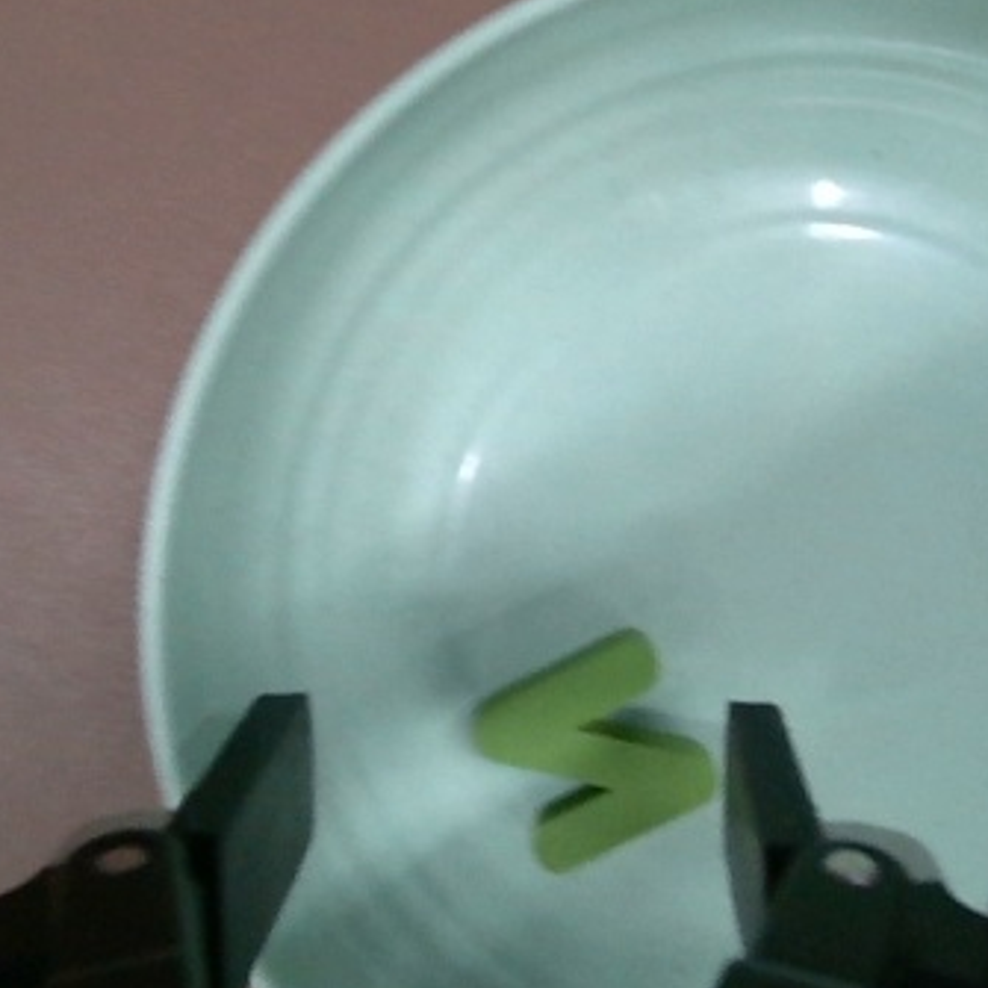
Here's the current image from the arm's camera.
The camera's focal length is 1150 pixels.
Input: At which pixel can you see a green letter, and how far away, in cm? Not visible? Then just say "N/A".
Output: (594, 750), 17.9 centimetres
